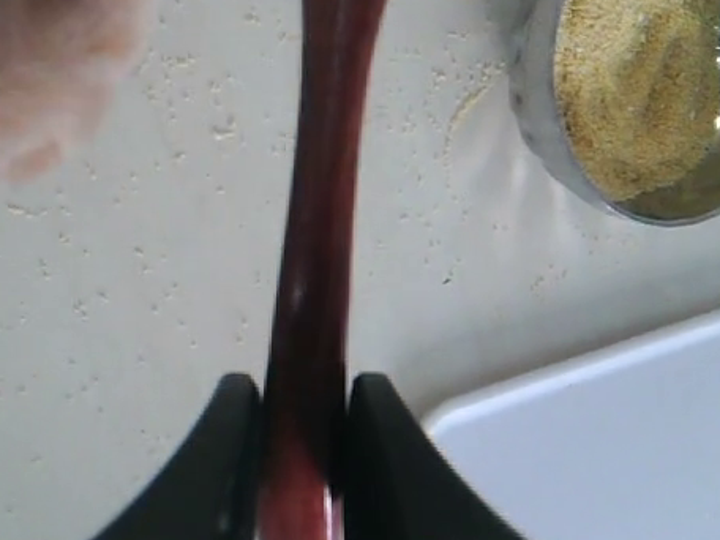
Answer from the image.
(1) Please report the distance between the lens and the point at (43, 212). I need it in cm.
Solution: 30.0
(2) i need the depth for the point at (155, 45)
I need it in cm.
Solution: 30.3
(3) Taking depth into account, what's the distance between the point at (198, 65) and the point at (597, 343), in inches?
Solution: 9.9
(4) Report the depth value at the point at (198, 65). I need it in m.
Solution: 0.311
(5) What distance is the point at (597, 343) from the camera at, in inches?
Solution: 16.7
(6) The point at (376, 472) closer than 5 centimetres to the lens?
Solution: no
